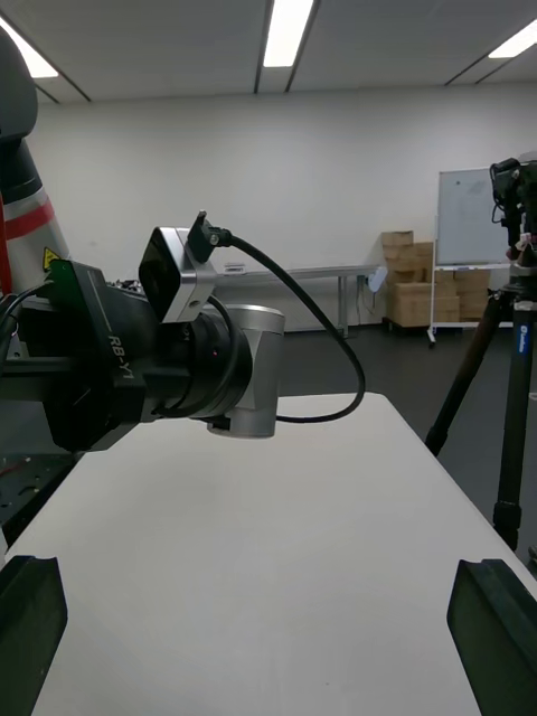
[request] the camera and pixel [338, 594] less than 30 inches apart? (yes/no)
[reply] yes
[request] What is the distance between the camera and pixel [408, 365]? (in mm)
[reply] 4046
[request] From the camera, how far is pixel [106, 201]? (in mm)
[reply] 4990
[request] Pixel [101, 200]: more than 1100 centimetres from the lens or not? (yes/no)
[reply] no
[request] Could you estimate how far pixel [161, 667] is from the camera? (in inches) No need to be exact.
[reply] 18
